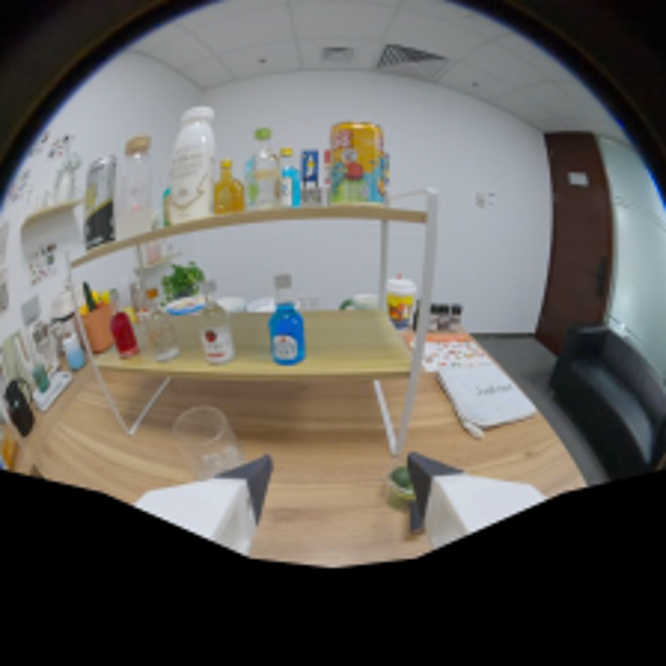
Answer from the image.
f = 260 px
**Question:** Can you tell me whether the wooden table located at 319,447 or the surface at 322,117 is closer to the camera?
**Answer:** wooden table located at 319,447

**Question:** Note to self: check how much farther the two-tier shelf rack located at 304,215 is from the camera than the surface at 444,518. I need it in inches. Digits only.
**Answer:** 5.5

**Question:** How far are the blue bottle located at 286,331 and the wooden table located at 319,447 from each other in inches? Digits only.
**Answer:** 8.0

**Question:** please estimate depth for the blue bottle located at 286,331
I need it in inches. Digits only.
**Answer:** 10.9

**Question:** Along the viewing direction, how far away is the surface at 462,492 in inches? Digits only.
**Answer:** 2.9

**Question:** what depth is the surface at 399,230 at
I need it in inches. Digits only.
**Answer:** 75.8

